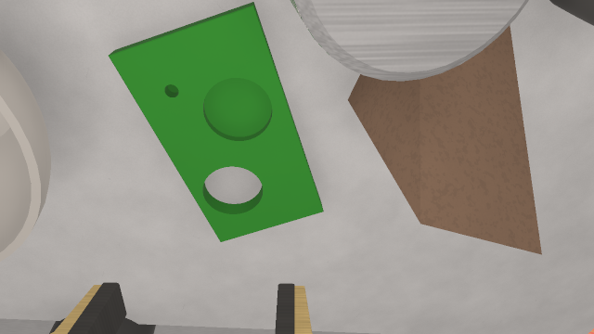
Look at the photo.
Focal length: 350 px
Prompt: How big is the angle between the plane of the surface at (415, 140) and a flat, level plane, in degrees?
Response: 89

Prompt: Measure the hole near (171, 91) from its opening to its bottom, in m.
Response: 0.008

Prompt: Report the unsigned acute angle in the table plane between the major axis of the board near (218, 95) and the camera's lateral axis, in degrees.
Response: 73

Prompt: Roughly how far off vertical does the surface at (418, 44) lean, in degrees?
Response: 90

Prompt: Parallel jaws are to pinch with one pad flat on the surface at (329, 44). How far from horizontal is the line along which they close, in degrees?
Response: 46

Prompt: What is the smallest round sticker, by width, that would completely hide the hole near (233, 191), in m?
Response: 0.041

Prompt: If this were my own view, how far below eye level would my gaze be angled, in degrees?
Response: 56

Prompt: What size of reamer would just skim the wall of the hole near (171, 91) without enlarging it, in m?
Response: 0.008

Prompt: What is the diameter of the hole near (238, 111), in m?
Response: 0.041

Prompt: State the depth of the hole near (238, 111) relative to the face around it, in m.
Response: 0.006

